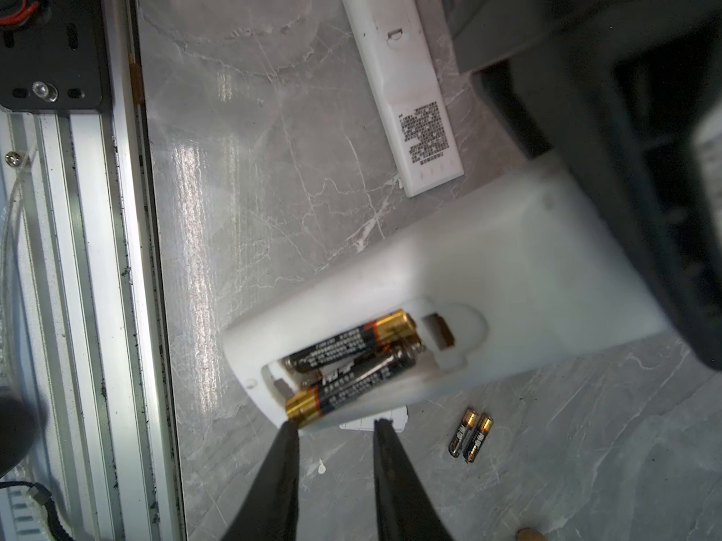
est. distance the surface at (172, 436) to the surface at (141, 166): 21.2cm
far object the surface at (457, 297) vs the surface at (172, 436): the surface at (172, 436)
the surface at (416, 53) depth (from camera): 22.5cm
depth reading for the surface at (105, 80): 20.6cm
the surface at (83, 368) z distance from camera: 23.3cm
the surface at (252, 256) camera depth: 24.4cm
